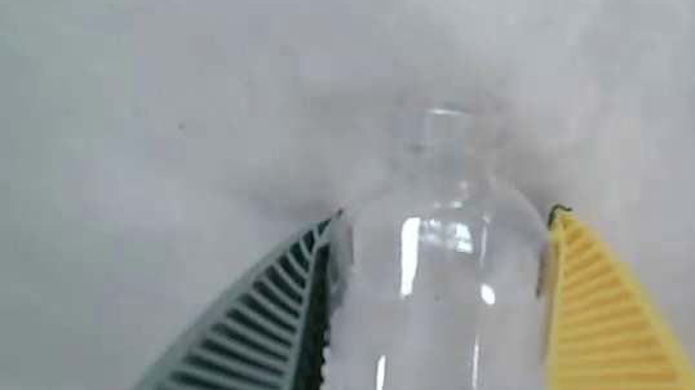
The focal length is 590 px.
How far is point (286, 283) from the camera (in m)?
0.12
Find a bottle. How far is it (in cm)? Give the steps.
Position in the image: (441, 305)
Opposite edges: (329, 273), (540, 280)
Size in the image = sqrt((540 - 329)**2 + (280 - 273)**2) = 211 px
Actual size ~ 4.6 cm
Distance from the camera = focal length * actual size / size in the image = 590 * 4.6 / 211 = 12.9 cm
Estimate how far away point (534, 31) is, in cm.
10.9
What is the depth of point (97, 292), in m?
0.14
